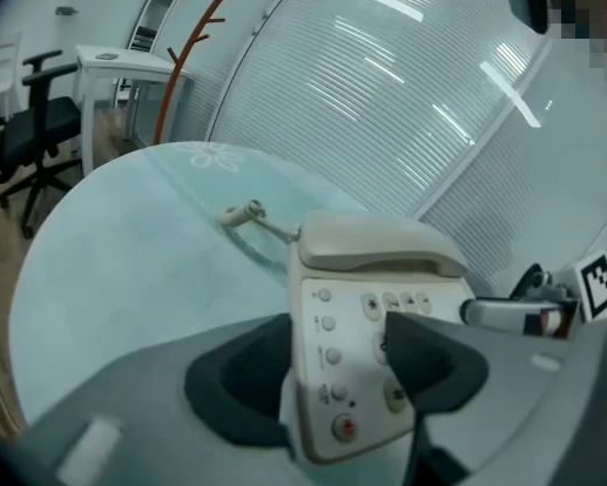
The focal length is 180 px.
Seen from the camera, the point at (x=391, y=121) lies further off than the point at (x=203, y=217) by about 28.0 cm.
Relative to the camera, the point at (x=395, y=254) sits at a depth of 10.7 cm.
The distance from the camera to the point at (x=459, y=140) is 45.2 cm.
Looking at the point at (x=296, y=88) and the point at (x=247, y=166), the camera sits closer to the point at (x=247, y=166).
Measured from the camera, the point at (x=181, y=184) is 26.2 cm away.
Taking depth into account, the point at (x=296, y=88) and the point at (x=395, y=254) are 81.4 cm apart.
